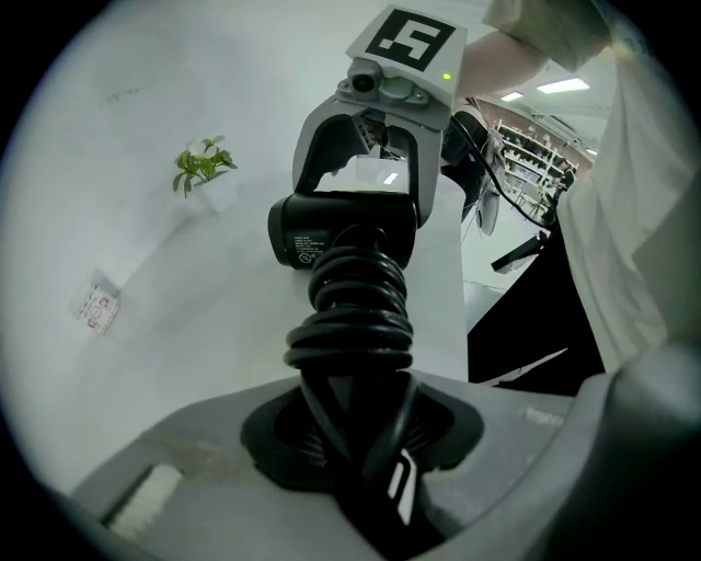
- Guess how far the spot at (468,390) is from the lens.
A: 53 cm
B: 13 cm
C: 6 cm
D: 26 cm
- C
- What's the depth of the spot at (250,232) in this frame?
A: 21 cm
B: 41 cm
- A
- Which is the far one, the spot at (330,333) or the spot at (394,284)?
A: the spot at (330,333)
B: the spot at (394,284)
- B
